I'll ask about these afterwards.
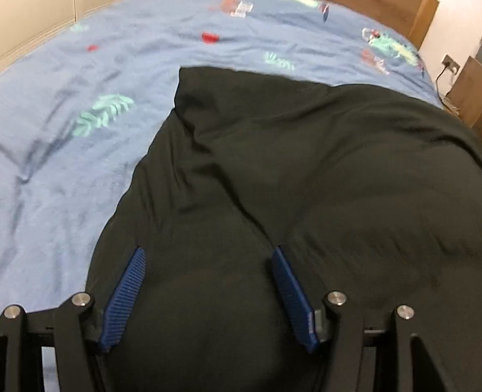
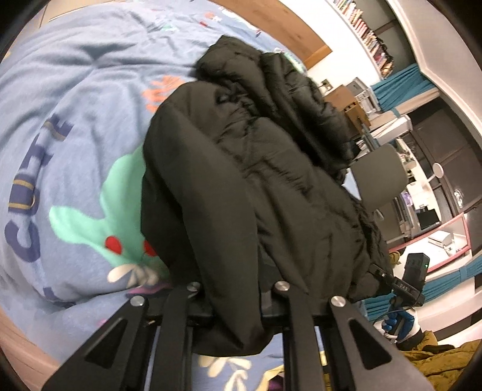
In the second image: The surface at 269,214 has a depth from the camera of 18.7 cm.
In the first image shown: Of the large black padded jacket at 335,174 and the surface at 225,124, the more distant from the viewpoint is the surface at 225,124.
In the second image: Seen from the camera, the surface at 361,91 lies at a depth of 144.6 cm.
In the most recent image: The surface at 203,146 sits 10.2 cm from the camera.
